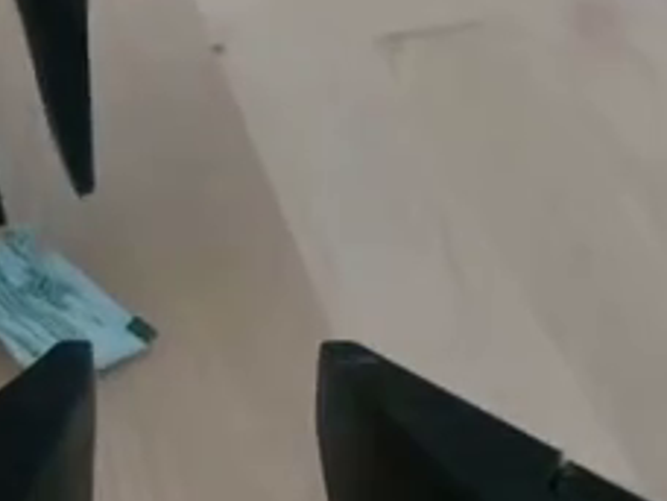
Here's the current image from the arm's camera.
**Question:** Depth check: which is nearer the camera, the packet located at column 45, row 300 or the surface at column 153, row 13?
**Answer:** The packet located at column 45, row 300

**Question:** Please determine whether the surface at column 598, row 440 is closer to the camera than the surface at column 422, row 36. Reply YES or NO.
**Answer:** YES

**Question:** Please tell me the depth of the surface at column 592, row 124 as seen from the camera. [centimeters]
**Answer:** 27.3 cm

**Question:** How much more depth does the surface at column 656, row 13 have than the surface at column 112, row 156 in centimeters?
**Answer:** 6.3 cm

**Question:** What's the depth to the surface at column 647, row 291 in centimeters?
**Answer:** 23.7 cm

